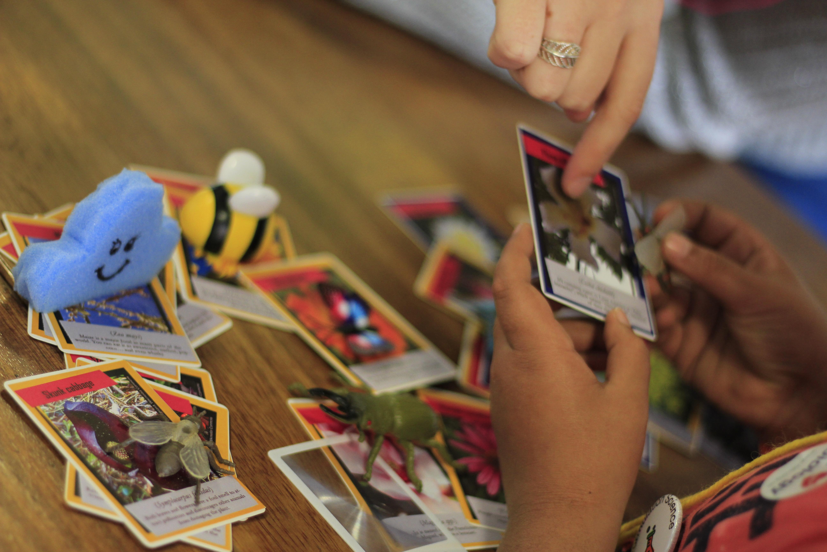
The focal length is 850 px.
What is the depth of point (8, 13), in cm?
45.9
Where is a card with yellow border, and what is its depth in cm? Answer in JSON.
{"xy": [350, 324], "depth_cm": 39.9}
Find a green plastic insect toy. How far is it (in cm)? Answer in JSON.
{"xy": [389, 424], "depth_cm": 33.1}
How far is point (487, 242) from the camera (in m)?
0.52
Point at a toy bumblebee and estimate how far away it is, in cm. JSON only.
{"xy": [232, 214], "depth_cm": 37.7}
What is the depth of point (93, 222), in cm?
30.7
